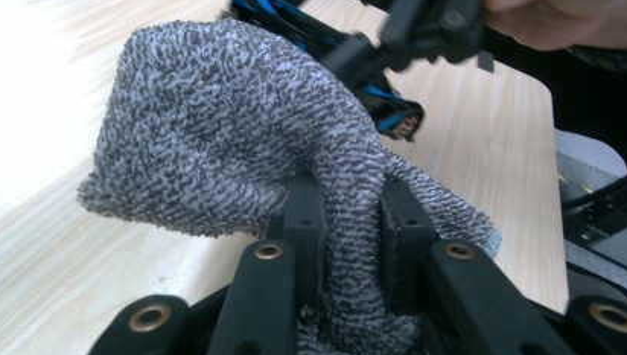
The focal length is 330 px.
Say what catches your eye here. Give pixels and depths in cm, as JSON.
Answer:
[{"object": "table", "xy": [58, 270], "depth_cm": 16.8}, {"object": "grey knit cloth", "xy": [221, 124], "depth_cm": 9.1}]

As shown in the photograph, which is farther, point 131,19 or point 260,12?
point 131,19

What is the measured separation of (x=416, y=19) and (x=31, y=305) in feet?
0.702

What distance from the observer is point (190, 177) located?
0.091 meters

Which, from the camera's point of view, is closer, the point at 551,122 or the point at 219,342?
the point at 219,342

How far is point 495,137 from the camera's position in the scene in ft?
1.060

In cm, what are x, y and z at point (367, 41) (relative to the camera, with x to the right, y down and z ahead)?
(2.1, -5.3, 12.9)

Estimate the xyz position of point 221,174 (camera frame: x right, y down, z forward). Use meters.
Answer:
(-0.026, -0.001, 0.094)

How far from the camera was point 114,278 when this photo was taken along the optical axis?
0.564 feet

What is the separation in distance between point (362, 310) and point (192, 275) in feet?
0.425

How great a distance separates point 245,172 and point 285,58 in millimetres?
34

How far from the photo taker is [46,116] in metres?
0.223

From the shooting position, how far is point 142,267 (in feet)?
0.584

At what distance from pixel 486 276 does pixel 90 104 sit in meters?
0.271

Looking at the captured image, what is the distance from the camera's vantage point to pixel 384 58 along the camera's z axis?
0.435 feet

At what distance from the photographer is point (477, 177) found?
282 millimetres

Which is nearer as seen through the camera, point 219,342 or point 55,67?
point 219,342

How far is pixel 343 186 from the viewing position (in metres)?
0.085
